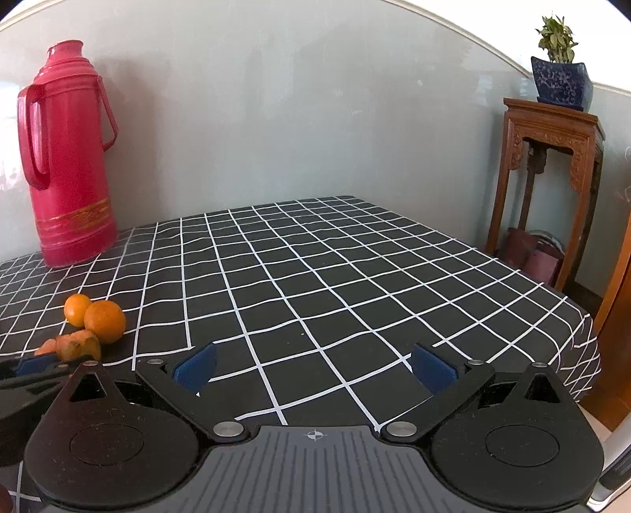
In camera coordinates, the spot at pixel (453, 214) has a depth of 85 cm.
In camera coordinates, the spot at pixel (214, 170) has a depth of 52 cm.
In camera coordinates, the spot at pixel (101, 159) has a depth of 35 cm.
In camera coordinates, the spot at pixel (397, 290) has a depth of 28 cm.
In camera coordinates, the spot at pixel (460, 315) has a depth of 24 cm.
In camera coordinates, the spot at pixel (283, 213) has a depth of 51 cm.
